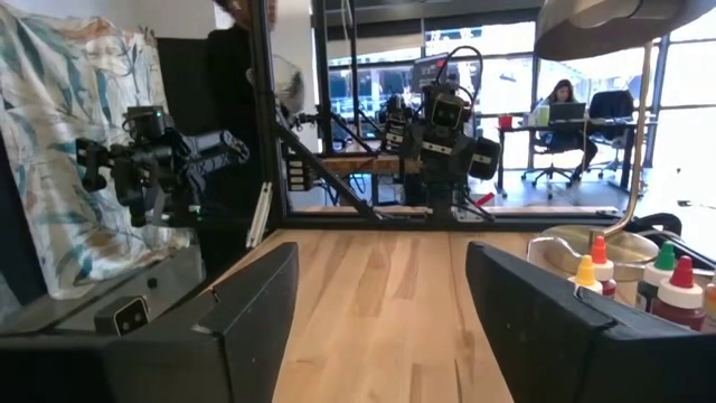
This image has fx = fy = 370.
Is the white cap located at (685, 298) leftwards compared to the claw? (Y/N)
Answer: N
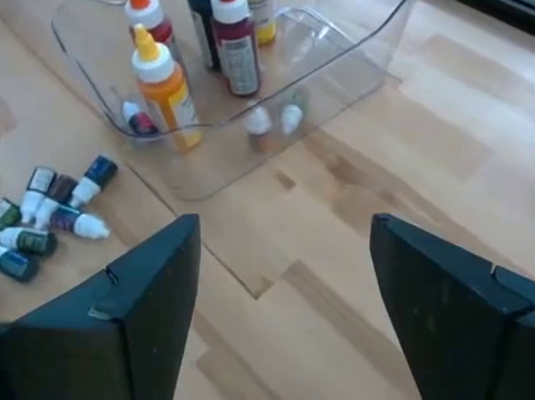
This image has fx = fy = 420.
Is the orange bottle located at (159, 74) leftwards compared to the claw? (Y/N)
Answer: Y
